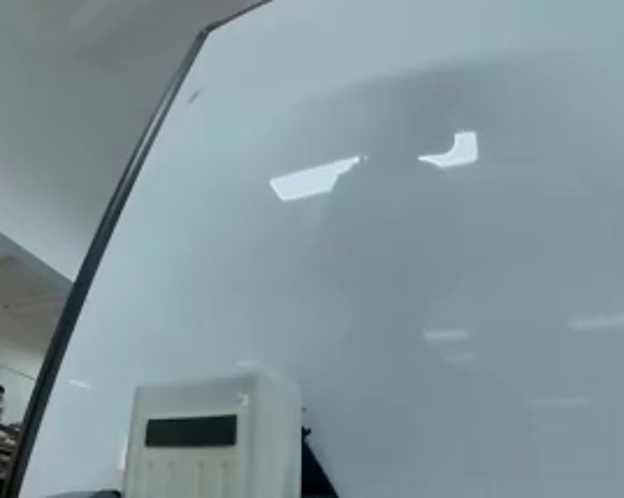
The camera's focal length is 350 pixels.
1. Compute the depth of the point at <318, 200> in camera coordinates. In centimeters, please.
20.0
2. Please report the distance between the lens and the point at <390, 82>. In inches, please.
9.5
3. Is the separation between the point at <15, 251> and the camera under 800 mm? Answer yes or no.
No
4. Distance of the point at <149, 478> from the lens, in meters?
0.075
